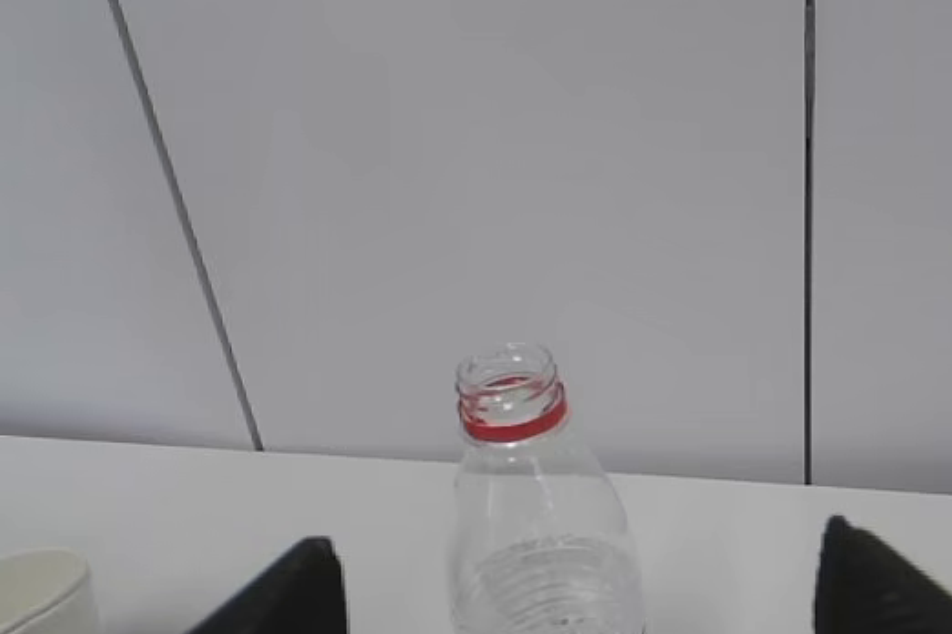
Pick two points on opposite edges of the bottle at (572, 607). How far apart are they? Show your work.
Physical size ≈ 6.2 cm
Opposite edges: (452, 624), (642, 598)
Size in the image = √((642 - 452)² + (624 - 598)²) = 192 px
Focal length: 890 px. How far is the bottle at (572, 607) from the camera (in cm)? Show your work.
Distance = focal length · physical size / size in the image = 890 · 6.2 / 192 = 28.7 cm
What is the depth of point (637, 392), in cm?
57.5
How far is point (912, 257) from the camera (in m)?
0.485
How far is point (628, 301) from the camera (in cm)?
54.4
